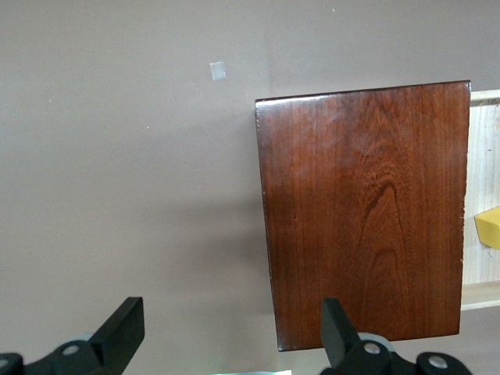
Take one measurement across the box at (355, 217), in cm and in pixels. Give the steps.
Real size ≈ 25.4 cm
Endpoints: (265, 225), (463, 208)
Apparent size = √((463 - 265)² + (225 - 208)²) = 199 px
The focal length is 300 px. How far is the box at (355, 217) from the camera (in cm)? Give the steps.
Depth = focal length · real size / apparent size = 300 · 25.4 / 199 = 38.3 cm
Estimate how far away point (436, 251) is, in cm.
39.5
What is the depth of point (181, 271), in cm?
62.1
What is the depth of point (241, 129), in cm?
56.7
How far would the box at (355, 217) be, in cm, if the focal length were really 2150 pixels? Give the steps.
Depth = focal length · real size / apparent size = 2150 · 25.4 / 199 = 274.4 cm
